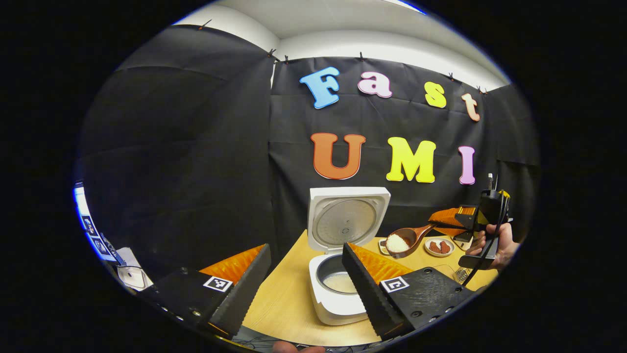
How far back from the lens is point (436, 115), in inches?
Around 26.7 in.
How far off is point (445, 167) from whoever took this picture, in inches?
Around 28.5 in.
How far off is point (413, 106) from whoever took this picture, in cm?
Around 71.8 cm.
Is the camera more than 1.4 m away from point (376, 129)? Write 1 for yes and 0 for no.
0
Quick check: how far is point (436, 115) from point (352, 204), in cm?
Around 90.8 cm.
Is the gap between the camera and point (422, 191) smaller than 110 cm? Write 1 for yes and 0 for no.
1
